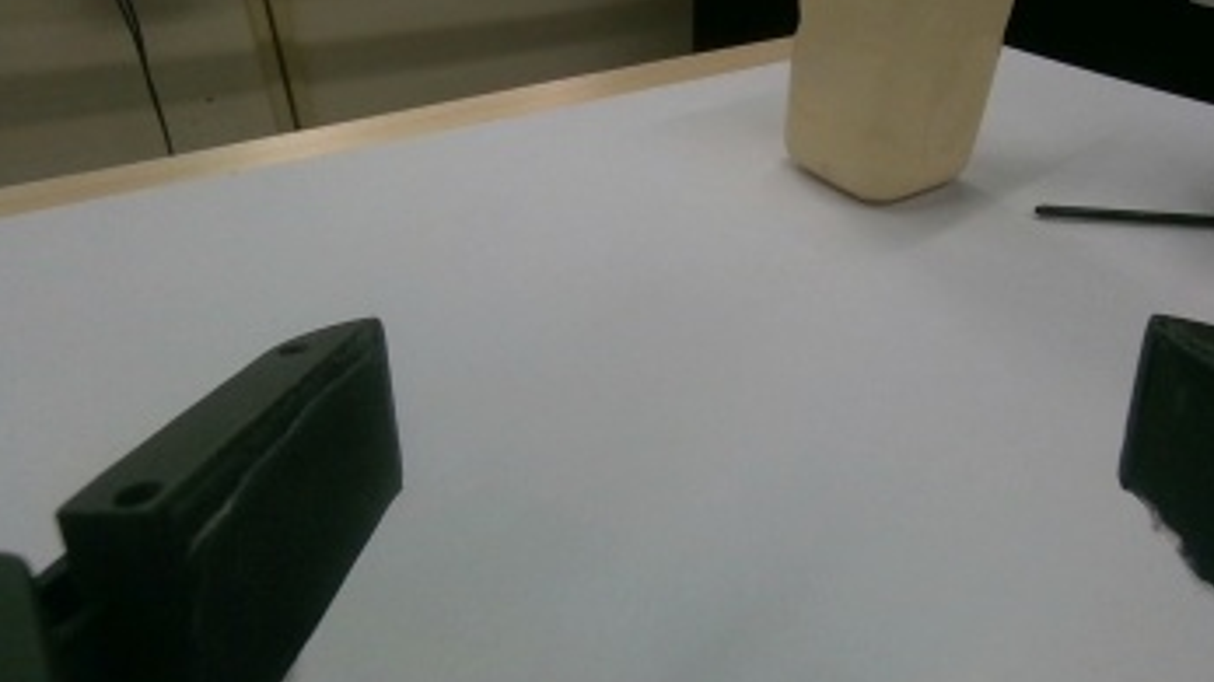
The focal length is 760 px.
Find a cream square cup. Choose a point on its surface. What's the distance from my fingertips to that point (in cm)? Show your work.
Where the fingertips would meet: at (748, 345), depth ≈ 11.4 cm
Cream square cup: at (900, 33), depth ≈ 34.1 cm
Forward = object depth - fingertip depth = 34.1 - 11.4 = 22.7 cm
Right of the fingertips ≈ 8.8 cm
Down from the fingertips ≈ -12.5 cm
Distance = √(forward² + right² + down²) = √(22.7² + 8.8² + (-12.5)²) = 27.4 cm
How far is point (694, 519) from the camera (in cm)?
21.9
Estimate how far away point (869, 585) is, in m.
0.204
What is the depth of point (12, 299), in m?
0.290
